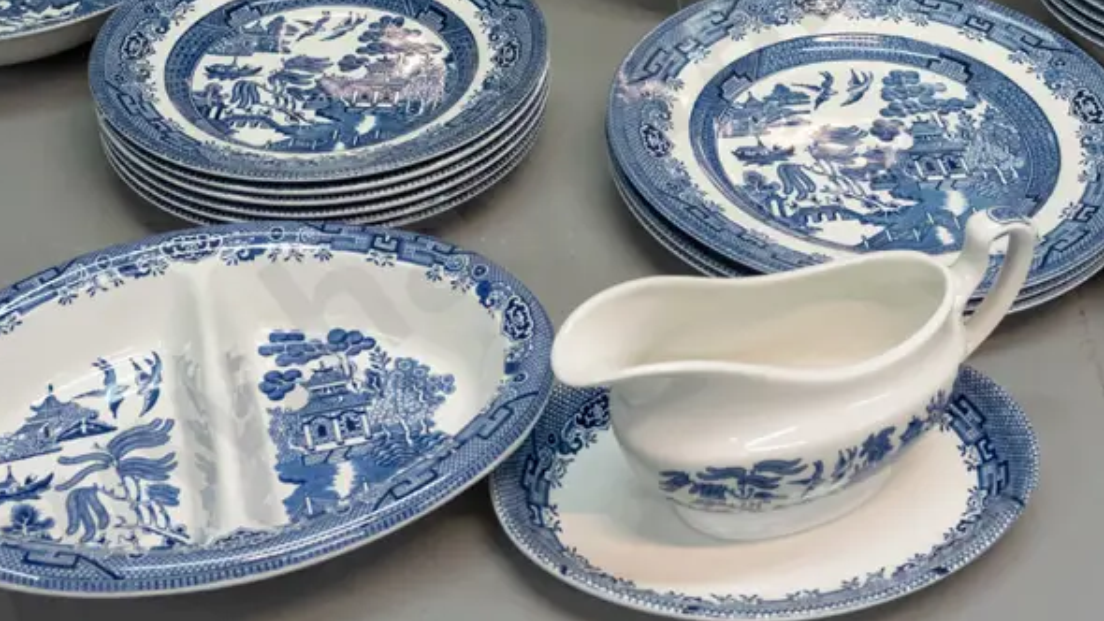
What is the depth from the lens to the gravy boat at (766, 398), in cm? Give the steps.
Edges: (550, 365), (1029, 271)
Actual span across the view ≈ 18.0 cm
Apparent span = sqrt((1029 - 550)^2 + (365 - 271)^2) = 488 px
Focal length ≈ 1770 px
Depth = focal length * actual span / apparent span = 1770 * 18.0 / 488 = 65.3 cm
